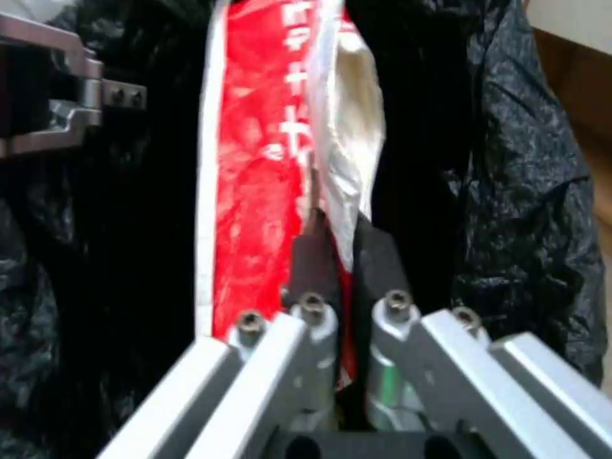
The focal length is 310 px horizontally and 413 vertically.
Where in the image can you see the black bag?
(529,178)

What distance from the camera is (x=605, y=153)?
77.6cm

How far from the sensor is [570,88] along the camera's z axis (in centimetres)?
86.5

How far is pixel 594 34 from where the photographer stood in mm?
612
